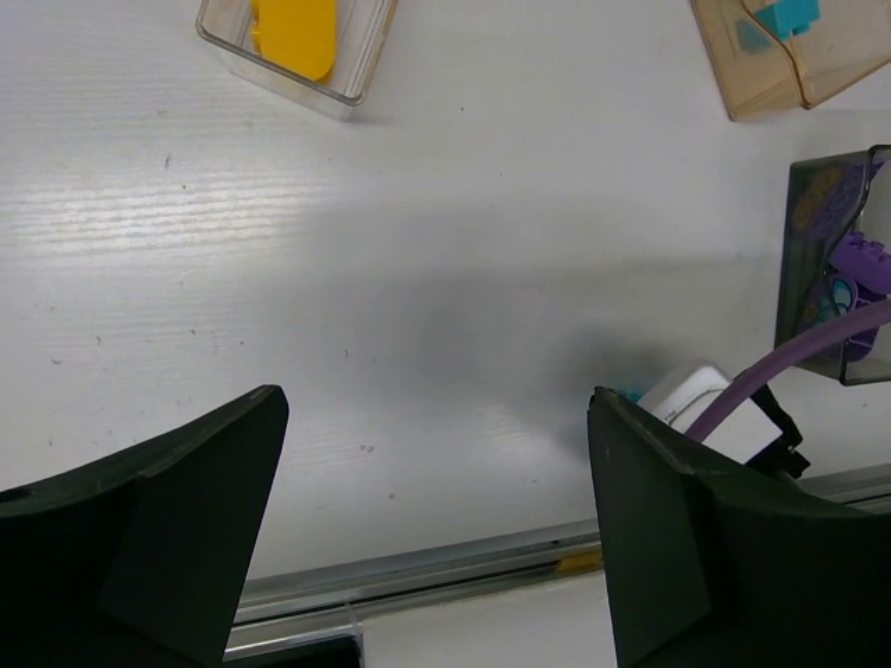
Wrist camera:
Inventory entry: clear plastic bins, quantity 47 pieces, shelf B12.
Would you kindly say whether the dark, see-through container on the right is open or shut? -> Open
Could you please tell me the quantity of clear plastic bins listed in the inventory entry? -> The inventory entry lists 47 pieces.
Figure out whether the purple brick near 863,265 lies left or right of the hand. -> right
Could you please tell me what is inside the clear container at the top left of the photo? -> A yellow piece
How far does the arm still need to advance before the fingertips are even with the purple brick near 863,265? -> 21.0cm
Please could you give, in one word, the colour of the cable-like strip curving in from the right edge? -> Purple
